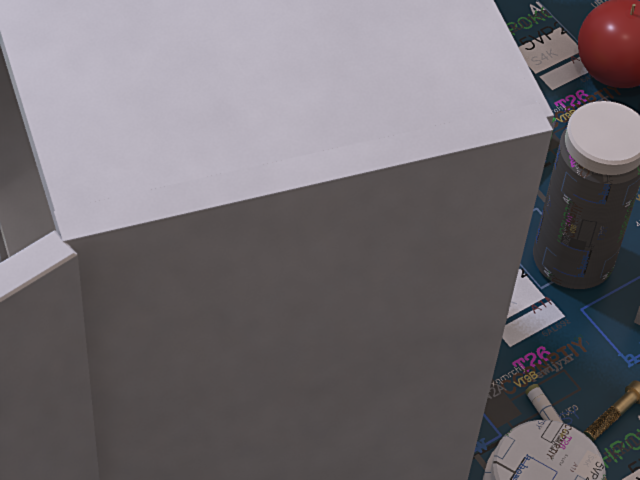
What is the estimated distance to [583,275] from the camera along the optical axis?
4.294 ft

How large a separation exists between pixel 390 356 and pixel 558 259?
21.31 inches

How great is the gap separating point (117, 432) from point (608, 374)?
0.604 m

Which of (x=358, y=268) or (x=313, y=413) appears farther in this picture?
(x=313, y=413)

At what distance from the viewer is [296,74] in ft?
2.281

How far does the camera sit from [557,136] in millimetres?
1418

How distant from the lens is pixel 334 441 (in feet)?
2.716

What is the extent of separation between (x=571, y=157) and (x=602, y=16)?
22.6 centimetres

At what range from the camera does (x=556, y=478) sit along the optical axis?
109.9 cm

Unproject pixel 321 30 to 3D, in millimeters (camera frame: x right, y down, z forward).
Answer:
(1, -83, 710)

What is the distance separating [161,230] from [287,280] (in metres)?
0.073

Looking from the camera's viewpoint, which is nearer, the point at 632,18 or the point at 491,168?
the point at 491,168

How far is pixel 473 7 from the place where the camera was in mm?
722

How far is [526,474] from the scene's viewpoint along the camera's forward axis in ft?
3.608

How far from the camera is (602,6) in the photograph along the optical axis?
1.424m

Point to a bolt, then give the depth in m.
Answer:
(615, 411), 1.254 m

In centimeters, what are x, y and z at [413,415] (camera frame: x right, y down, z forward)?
(4.4, 8.2, 83.3)

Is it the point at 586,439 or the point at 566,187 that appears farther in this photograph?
the point at 566,187
